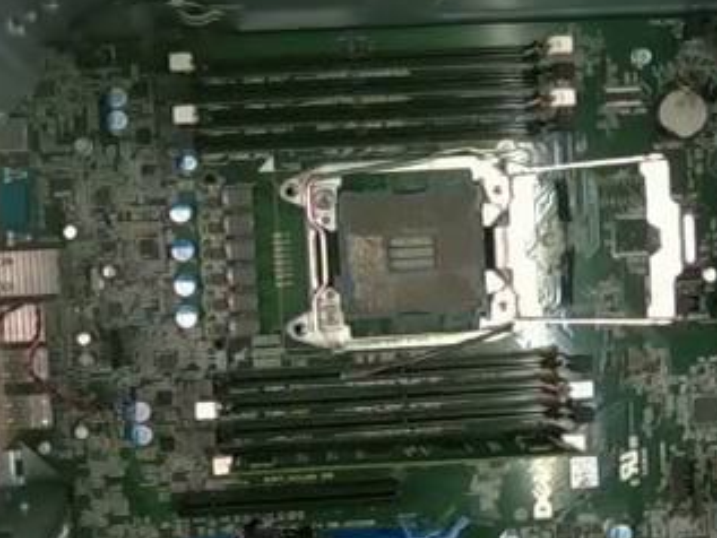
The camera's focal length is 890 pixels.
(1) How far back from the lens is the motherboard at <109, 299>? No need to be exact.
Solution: approx. 35 cm
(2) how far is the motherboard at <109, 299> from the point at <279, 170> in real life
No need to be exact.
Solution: approx. 9 cm
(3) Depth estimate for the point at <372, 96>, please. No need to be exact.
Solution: approx. 36 cm
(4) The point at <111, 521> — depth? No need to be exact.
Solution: approx. 35 cm
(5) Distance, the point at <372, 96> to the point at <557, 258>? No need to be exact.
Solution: approx. 10 cm
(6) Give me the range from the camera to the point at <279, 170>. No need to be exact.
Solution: approx. 36 cm
